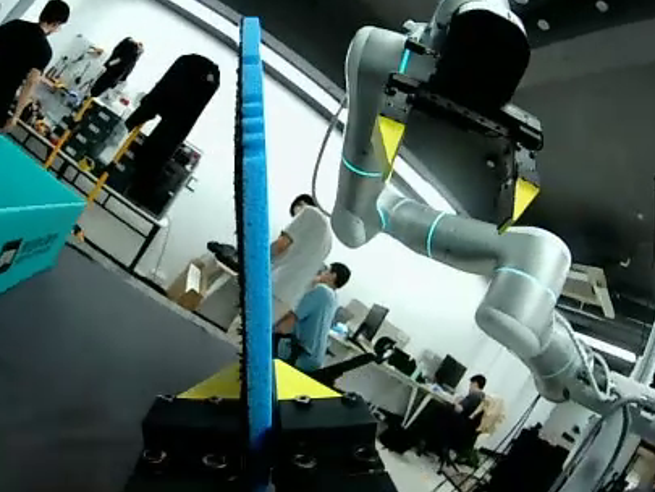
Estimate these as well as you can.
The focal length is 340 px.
Input: the depth at the point at [220, 306]?
Output: That's 2.91 m.
Input: Between the point at [78, 258] and the point at [487, 167], how far is it?
Output: Around 4.07 m.
Input: Tell me how far into the scene the point at [346, 377] sits, measured from the camera.
Output: 3.84 m.
Input: between the point at [316, 20] and the point at [487, 167] which is further from camera
Output: The point at [487, 167] is the farther one.
Input: In this image, which is closer: the point at [78, 258] or the point at [122, 217]?
Output: The point at [78, 258].
